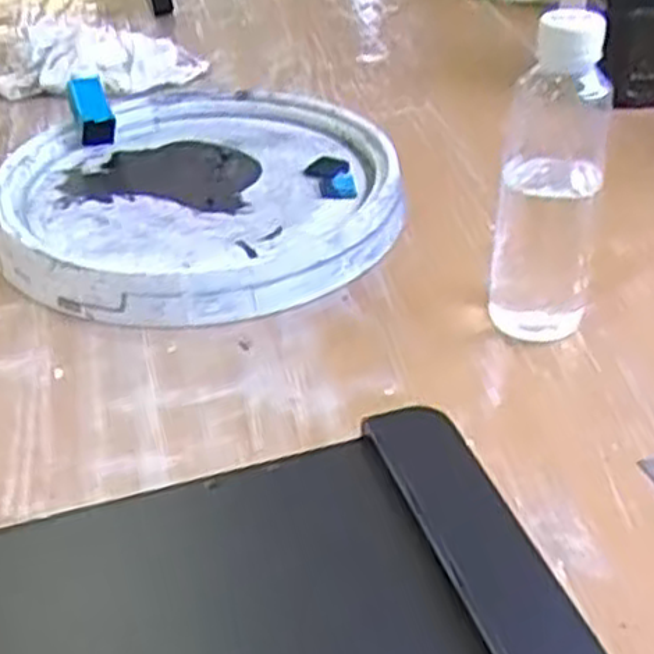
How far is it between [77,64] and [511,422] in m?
0.554

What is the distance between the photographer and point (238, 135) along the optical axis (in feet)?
2.588

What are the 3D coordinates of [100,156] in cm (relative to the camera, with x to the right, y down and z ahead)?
(-17.9, -13.5, 75.1)

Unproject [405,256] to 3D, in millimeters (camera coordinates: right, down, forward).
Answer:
(54, -48, 663)

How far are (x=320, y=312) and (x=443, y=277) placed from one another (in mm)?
95

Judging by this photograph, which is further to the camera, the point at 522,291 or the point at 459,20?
the point at 459,20

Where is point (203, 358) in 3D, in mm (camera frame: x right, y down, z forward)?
(-74, 19, 581)

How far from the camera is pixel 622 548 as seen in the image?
460 mm

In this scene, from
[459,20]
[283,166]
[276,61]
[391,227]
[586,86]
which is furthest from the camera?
[459,20]

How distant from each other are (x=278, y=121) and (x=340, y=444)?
0.386 m

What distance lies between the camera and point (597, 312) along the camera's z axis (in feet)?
1.951

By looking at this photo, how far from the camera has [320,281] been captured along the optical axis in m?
0.622

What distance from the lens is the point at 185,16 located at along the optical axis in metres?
1.098

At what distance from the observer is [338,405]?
534 millimetres

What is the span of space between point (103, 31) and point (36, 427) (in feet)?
1.705

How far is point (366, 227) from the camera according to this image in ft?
2.098

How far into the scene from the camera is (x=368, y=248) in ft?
2.096

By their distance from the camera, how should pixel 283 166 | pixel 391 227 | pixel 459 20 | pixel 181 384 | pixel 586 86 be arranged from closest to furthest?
1. pixel 586 86
2. pixel 181 384
3. pixel 391 227
4. pixel 283 166
5. pixel 459 20

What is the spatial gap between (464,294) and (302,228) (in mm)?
118

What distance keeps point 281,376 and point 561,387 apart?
0.519 feet

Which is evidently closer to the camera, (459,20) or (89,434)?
(89,434)

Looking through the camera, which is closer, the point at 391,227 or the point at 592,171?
the point at 592,171

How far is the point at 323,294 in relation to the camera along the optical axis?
62.7 centimetres
